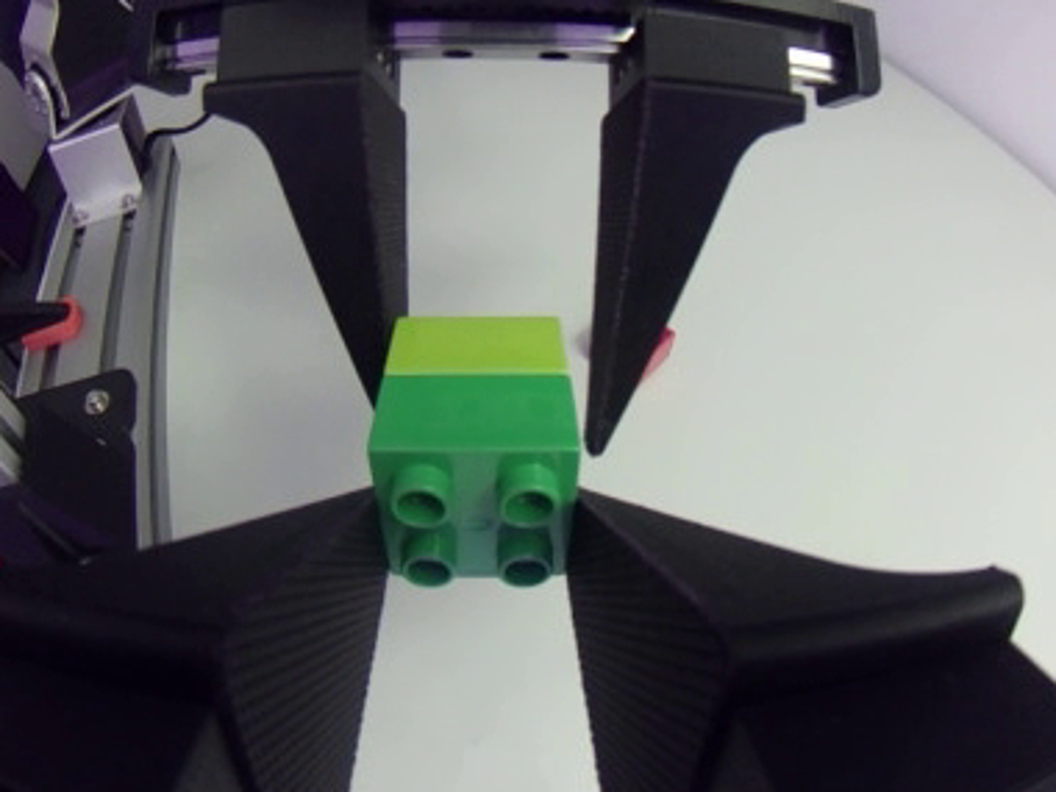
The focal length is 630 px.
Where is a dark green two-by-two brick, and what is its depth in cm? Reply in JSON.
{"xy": [473, 448], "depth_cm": 9.9}
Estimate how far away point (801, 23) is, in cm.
11.0
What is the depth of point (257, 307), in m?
0.369
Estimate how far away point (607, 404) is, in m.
0.125
